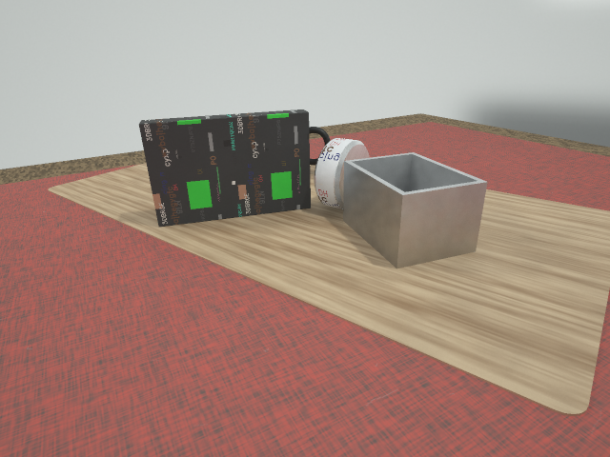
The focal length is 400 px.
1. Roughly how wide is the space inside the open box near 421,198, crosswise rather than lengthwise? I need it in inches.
about 3.0 inches
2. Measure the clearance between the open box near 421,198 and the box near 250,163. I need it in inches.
about 2.2 inches
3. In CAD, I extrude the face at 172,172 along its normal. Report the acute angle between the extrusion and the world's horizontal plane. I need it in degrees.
about 0°
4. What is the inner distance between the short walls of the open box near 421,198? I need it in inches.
about 4.3 inches
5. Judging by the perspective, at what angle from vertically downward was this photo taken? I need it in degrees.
about 65°
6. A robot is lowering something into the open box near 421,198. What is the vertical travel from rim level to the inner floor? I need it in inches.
about 2.6 inches
